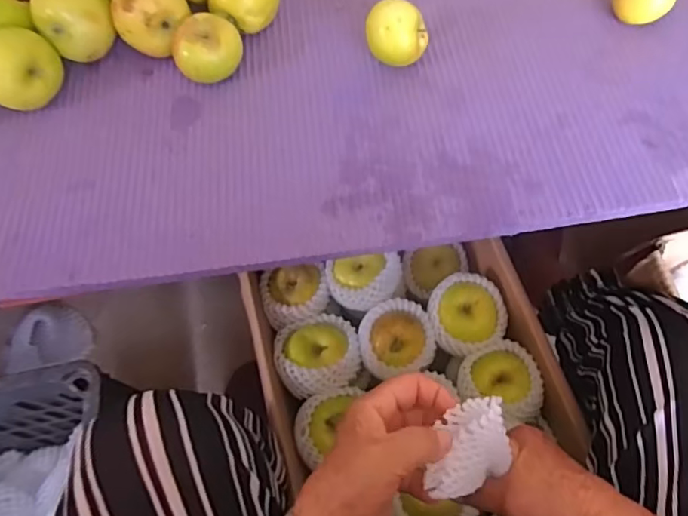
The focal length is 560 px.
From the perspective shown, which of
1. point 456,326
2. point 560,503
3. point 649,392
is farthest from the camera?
point 456,326

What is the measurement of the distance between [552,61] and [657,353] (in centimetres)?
26.3

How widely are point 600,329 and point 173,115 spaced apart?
0.43m

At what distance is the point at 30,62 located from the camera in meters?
0.47

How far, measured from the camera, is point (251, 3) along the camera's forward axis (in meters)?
0.49

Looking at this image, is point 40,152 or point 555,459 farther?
point 40,152

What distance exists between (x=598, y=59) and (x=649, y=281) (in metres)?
0.26

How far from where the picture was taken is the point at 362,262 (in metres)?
0.63

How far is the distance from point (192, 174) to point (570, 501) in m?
0.36

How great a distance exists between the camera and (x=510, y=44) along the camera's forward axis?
19.22 inches

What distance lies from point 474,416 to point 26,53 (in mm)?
437

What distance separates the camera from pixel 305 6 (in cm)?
52.5

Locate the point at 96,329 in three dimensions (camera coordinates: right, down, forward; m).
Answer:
(-0.350, 0.098, 0.860)

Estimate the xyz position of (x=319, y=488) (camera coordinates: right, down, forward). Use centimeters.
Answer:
(-1.2, 12.8, 33.1)

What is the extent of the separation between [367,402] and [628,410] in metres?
0.21

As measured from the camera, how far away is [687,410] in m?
0.39

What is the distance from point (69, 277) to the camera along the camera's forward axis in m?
0.43

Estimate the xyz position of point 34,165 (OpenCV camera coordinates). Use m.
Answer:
(-0.249, -0.077, 0.482)

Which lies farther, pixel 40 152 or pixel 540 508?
pixel 40 152

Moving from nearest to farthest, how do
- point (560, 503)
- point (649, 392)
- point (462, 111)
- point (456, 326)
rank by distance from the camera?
point (560, 503) → point (649, 392) → point (462, 111) → point (456, 326)

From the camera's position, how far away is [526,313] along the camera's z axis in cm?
57.9

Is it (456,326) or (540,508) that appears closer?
(540,508)

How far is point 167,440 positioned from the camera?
363 mm
